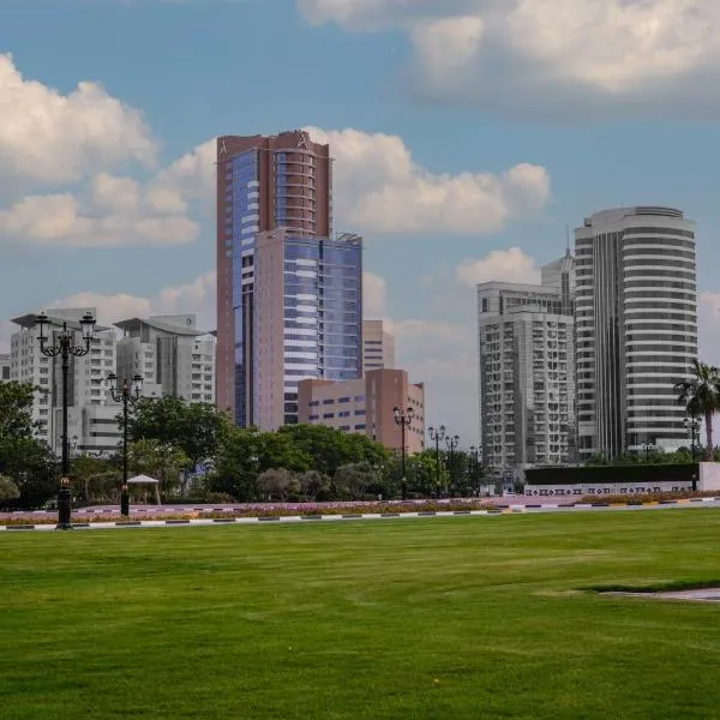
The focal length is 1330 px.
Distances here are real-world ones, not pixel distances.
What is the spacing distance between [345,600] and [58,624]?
182 inches

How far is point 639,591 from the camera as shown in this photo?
21.5 metres

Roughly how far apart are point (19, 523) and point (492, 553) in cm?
3170

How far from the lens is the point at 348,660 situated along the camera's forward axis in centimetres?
1405

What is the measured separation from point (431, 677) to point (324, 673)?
1.09 m

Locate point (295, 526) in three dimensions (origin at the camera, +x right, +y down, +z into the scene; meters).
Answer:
(-2.66, 6.88, 54.84)

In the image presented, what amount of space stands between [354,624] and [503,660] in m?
3.71

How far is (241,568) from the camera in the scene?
2802cm

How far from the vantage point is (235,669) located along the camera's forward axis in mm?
13656

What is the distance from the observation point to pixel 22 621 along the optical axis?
18.5m

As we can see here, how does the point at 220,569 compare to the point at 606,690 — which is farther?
the point at 220,569

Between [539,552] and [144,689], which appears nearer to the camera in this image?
[144,689]

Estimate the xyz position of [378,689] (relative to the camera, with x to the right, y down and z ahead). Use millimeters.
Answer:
(174, 3074, 12367)

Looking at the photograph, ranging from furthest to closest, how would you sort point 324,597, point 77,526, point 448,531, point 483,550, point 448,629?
point 77,526
point 448,531
point 483,550
point 324,597
point 448,629

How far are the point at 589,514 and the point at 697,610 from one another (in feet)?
141

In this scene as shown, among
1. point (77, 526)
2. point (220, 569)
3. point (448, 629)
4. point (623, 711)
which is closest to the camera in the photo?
point (623, 711)

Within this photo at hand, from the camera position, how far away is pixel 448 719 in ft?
36.3

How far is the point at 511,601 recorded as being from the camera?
19.7 metres

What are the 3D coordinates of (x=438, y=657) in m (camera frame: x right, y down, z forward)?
(0.84, 3.17, 14.15)

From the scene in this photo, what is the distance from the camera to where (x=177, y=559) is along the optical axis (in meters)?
31.1

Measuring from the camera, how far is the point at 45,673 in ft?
44.6

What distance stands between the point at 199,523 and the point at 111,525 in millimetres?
4112
